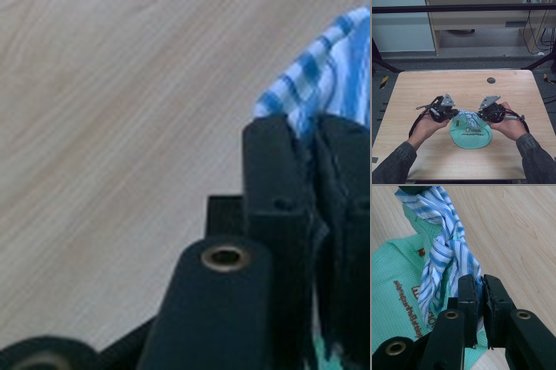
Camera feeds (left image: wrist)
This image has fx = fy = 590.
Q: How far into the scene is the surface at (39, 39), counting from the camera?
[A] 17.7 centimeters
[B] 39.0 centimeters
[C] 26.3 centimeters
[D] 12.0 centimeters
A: [C] 26.3 centimeters
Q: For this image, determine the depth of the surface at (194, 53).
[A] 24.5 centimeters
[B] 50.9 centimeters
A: [A] 24.5 centimeters
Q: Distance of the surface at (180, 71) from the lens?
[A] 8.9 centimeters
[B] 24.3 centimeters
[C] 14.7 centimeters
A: [B] 24.3 centimeters
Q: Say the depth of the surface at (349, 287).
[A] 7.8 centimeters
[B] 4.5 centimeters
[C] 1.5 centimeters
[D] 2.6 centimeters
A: [A] 7.8 centimeters
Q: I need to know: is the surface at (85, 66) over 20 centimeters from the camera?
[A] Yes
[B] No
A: [A] Yes
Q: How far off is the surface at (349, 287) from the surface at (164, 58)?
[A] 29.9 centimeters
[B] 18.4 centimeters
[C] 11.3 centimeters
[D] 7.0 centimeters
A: [B] 18.4 centimeters
